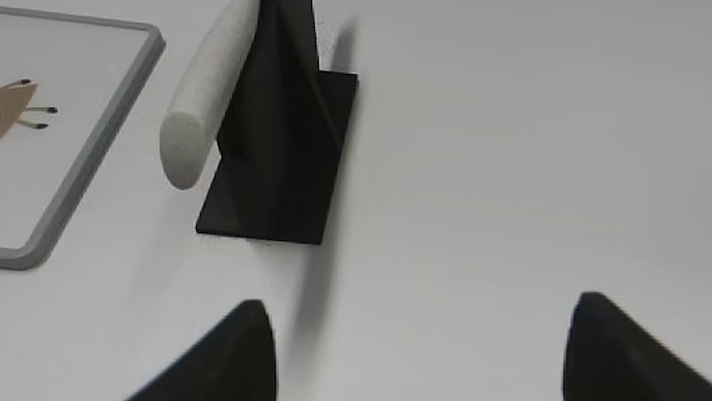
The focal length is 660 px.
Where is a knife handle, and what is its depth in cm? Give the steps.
Pixel: (207, 85)
Edge pixels: (186, 71), (232, 89)
Span in pixels = sqrt((232 - 186)**2 + (89 - 71)**2) = 49 px
Real span ~ 2.1 cm
Distance from the camera = focal length * real span / span in pixels = 660 * 2.1 / 49 = 28.3 cm
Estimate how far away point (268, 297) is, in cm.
39.0
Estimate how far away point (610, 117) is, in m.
0.50
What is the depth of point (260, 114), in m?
0.36
